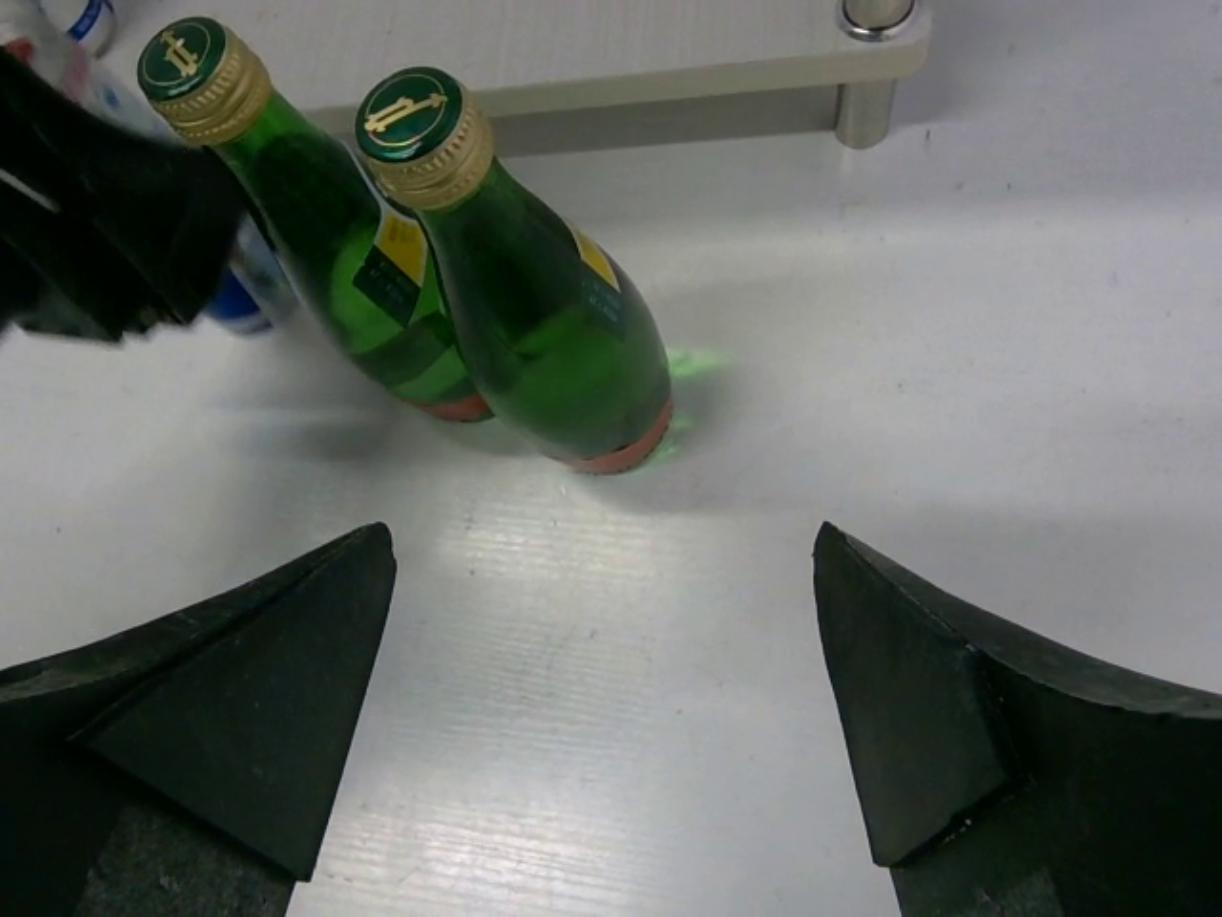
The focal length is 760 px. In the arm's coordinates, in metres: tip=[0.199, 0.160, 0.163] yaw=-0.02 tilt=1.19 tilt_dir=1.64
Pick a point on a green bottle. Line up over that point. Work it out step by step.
Green bottle: pixel (562, 348)
Going straight down, the gripper lands at: (708, 621)
Offset right in the picture ≈ -0.026 m
Offset up in the picture ≈ 0.070 m
Picture right, in the arm's axes = (cos(yaw), sin(yaw)) = (cos(-0.02), sin(-0.02)) = (1.000, -0.020)
Picture up, in the arm's axes = (-sin(yaw), cos(yaw)) = (0.020, 1.000)
Move = offset right * picture right + offset up * picture up = -0.026 * (1.000, -0.020) + 0.070 * (0.020, 1.000) = (-0.025, 0.071) m
New position = tip + move = (0.199, 0.160) + (-0.025, 0.071) = (0.174, 0.231) m
Length of the move = sqrt((-0.025)^2 + 0.071^2) = 0.075 m
Lined up before the move (within 0.02 m)? 0.075 >= 0.02, so no
